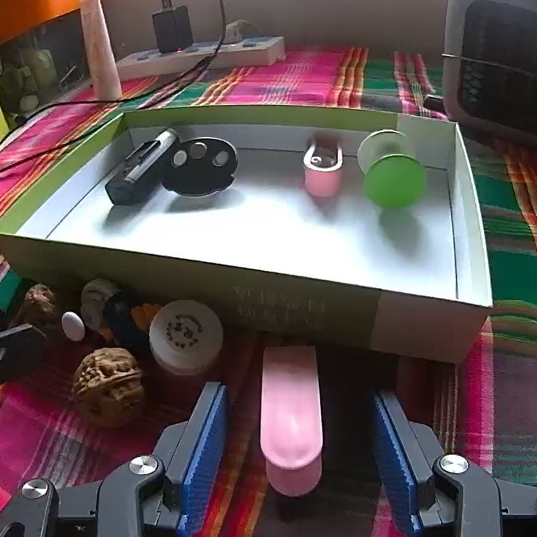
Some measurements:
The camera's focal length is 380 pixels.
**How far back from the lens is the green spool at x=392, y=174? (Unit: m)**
About 0.179 m.

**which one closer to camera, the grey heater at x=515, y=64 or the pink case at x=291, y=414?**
The pink case is closer to the camera.

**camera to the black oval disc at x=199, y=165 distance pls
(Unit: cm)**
Maybe 20.8 cm.

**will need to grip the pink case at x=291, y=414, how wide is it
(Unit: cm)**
Somewhere near 1.8 cm.

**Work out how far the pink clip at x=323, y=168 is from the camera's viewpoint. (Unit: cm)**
Its depth is about 20.0 cm.

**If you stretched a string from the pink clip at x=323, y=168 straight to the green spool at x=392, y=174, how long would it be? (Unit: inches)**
Straight line: 1.6 in.

